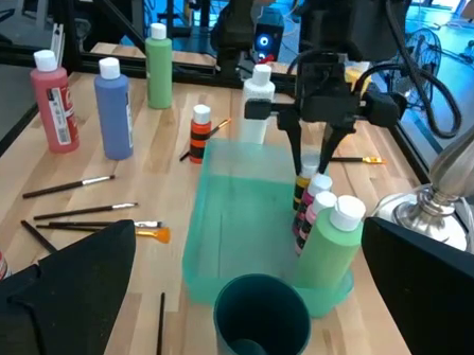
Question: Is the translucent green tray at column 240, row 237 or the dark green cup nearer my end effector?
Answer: dark green cup

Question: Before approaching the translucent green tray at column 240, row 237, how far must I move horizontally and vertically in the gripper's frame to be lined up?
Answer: right 10 mm and down 193 mm

